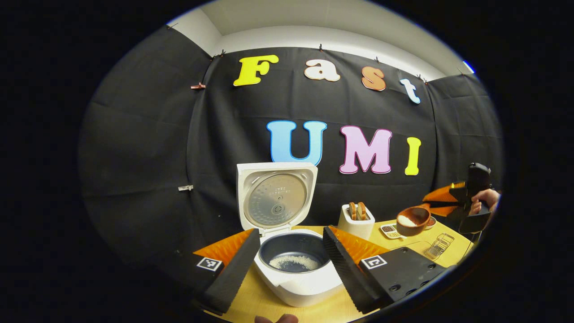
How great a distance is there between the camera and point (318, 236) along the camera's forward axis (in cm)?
40.8

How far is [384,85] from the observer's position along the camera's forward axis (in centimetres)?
70.5

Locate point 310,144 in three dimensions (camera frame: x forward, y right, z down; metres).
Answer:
(0.769, 0.125, -0.122)

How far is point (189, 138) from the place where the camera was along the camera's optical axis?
72.5cm

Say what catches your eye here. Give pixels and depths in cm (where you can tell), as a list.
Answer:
- wooden spoon (413,219)
- white rice cooker (296,283)
- dark inner pot (293,258): 38.8 cm

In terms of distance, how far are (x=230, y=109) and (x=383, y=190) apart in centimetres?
111.4

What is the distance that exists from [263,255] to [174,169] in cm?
68.5

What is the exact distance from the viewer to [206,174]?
77.5 centimetres

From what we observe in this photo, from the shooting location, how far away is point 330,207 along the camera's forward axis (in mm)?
777

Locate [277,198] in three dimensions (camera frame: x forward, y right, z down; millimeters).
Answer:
(396, -27, 110)

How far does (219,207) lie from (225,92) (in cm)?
83.4

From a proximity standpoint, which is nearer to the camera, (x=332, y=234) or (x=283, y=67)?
(x=332, y=234)

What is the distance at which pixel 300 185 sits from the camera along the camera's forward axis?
425mm

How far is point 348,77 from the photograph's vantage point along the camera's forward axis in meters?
0.73

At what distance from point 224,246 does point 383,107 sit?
1.06m

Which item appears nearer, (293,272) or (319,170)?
(293,272)

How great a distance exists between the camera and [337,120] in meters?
0.76

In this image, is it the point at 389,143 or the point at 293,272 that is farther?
the point at 389,143
